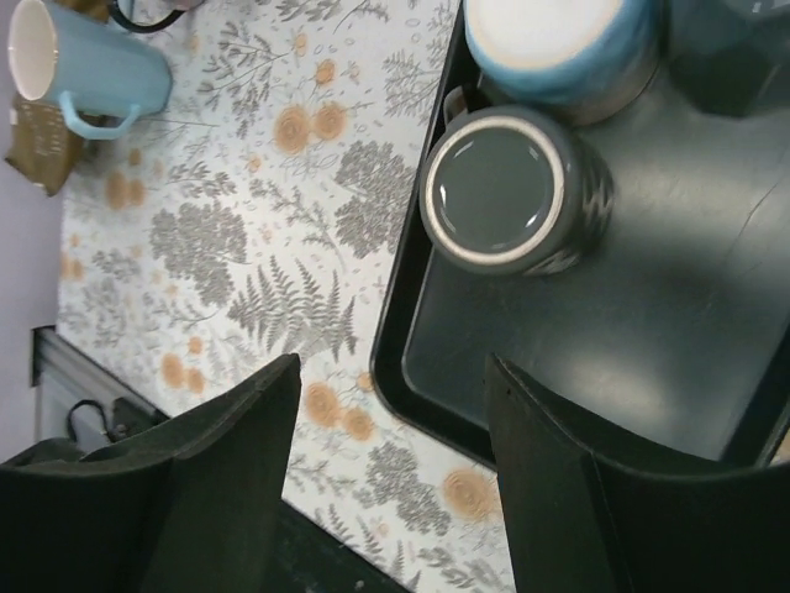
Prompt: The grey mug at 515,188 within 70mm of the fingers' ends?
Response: No.

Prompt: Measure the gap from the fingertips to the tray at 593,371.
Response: 201mm.

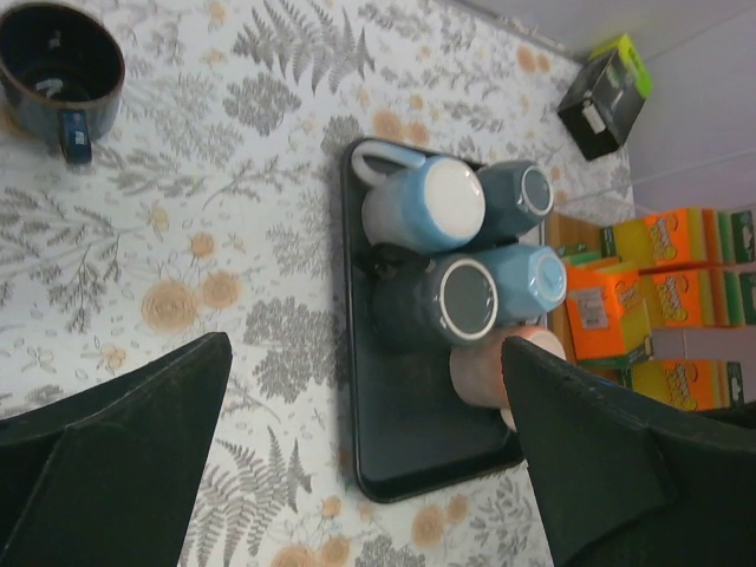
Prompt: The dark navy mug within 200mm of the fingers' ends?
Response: No.

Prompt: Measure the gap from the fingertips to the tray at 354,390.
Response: 267mm.

